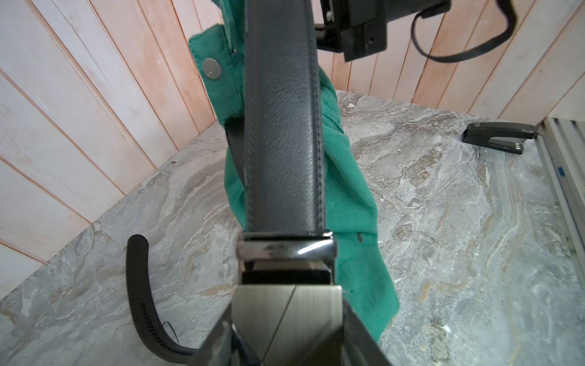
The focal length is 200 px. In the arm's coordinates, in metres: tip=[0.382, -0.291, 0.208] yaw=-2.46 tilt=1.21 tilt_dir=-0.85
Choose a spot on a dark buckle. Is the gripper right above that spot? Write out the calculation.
Dark buckle: at (286, 304)
Where the gripper would land: (302, 353)
Error right in the image: about 0.003 m
Error up in the image: about -0.009 m, ignoring height (the point only appears above the landing spot because of the viewpoint)
Image right, in the arm's axes = (cos(yaw), sin(yaw)) = (cos(-2.46), sin(-2.46)) = (-0.777, -0.630)
Image up, in the arm's axes = (-sin(yaw), cos(yaw)) = (0.630, -0.777)
Move = error right * image right + error up * image up = 0.003 * (-0.777, -0.630) + (-0.009) * (0.630, -0.777) = (-0.008, 0.005) m
New position = tip + move = (0.382, -0.291) + (-0.008, 0.005) = (0.374, -0.286) m
Length of the move = sqrt((-0.008)^2 + 0.005^2) = 0.009 m
Lined up (within 0.02 m)? 0.009 < 0.02, so yes
